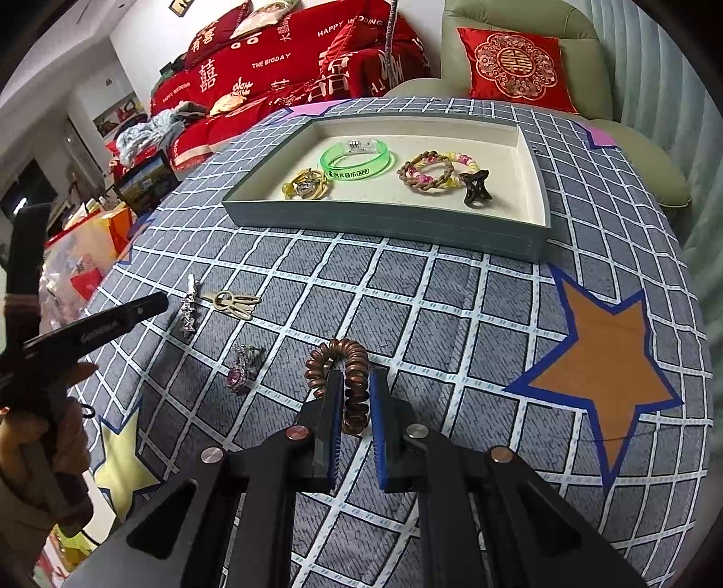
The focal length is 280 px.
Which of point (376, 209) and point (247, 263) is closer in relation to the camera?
point (376, 209)

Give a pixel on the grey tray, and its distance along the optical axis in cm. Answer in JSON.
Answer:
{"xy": [384, 231], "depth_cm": 20.8}

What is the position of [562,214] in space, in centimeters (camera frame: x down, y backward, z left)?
(-8.8, -19.3, -19.3)

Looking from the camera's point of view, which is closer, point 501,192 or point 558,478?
point 558,478

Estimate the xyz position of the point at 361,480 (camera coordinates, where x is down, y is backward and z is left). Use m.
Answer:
(0.089, -0.126, -0.004)

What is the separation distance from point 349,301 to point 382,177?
0.15 meters

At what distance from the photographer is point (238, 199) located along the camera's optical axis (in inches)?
10.40

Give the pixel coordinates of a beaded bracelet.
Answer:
[434,172]

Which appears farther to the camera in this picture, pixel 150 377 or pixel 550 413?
pixel 150 377

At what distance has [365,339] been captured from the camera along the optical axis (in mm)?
172

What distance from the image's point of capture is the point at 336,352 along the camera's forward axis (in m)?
0.14

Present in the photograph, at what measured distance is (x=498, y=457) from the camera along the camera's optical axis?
0.198ft

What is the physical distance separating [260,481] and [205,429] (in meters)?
0.14

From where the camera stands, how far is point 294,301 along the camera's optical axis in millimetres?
199

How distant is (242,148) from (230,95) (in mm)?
1531

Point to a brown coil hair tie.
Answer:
(335, 354)

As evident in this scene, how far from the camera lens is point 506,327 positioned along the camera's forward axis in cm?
15.4

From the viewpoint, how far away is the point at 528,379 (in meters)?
0.13

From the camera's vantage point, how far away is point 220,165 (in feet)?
1.35

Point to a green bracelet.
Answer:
(357, 158)

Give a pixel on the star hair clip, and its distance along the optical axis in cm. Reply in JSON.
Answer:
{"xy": [188, 312], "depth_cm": 21.9}

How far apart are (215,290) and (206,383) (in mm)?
88
